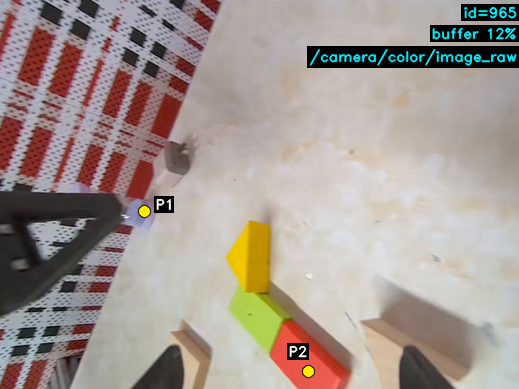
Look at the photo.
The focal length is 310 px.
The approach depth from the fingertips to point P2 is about 82 millimetres.
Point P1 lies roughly 399 millimetres from the fingertips.
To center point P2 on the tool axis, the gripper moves 16 millimetres right and 119 millimetres down.
